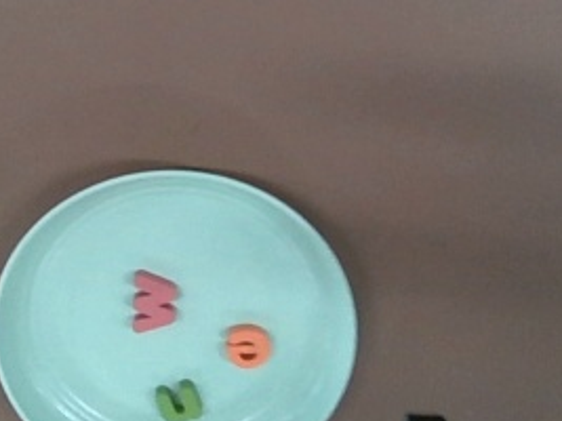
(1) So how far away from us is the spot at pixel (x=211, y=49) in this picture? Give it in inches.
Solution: Roughly 16.3 in.
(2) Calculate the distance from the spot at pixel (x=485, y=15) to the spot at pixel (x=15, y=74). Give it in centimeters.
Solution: Straight line: 24.5 cm.
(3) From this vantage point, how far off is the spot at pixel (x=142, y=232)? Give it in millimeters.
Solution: About 445 mm.
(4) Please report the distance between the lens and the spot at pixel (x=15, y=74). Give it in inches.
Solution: Close to 16.2 in.
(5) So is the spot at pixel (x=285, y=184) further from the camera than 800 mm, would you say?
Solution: No.
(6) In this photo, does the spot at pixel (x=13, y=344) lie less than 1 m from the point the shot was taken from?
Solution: Yes.
